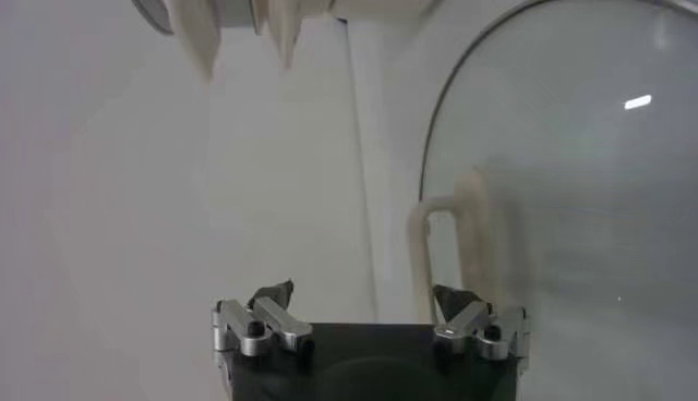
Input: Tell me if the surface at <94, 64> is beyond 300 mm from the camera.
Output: Yes.
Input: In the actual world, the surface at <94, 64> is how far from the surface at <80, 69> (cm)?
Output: 2.1 cm.
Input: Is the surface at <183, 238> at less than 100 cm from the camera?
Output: Yes.
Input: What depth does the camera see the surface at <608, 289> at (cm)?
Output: 17.8 cm.
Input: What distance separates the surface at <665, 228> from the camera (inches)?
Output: 5.9 in.
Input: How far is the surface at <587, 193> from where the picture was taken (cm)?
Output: 18.2 cm.
